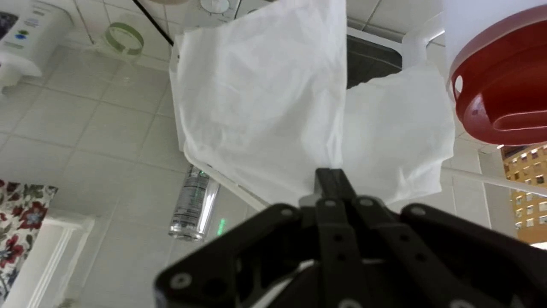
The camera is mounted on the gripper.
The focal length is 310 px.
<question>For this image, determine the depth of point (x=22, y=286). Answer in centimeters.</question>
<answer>48.6 cm</answer>
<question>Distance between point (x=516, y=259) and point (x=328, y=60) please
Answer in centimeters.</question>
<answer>11.5 cm</answer>
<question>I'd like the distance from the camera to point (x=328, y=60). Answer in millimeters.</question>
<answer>164 mm</answer>
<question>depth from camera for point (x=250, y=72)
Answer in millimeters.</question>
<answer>167 mm</answer>
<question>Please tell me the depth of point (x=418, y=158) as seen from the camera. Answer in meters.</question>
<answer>0.173 m</answer>
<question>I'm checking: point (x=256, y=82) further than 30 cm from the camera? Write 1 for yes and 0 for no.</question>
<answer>0</answer>
